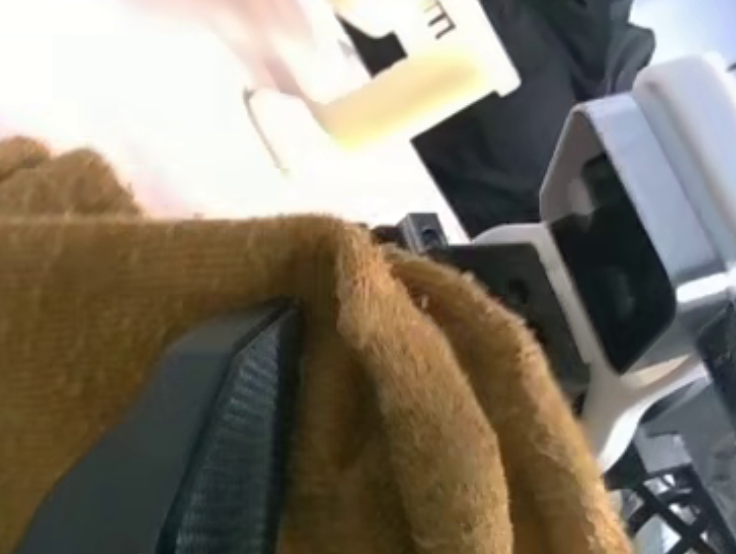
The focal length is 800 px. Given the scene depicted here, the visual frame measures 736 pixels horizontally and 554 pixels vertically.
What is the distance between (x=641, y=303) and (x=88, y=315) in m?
0.082

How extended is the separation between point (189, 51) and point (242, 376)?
233 millimetres

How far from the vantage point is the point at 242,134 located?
295 mm

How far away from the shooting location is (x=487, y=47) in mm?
374

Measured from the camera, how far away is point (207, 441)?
0.070 m

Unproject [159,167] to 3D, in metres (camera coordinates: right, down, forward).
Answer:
(-0.055, -0.029, 0.218)

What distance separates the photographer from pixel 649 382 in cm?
14.5

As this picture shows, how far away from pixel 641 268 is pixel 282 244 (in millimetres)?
58

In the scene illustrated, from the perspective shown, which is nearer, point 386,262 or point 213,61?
point 386,262

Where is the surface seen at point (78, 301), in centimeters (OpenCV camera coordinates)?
(-3.7, 0.3, 10.8)

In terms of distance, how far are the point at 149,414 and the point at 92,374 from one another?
3.7cm

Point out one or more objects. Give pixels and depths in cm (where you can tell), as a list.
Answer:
- sock [96,303]: 10.7 cm
- person [554,1]

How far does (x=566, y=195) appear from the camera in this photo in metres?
0.151

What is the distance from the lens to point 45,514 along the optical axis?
0.065 meters

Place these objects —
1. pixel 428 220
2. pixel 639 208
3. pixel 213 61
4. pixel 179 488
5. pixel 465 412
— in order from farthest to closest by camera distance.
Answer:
1. pixel 213 61
2. pixel 428 220
3. pixel 639 208
4. pixel 465 412
5. pixel 179 488

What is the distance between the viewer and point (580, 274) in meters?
0.151

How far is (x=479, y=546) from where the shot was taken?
0.086 m
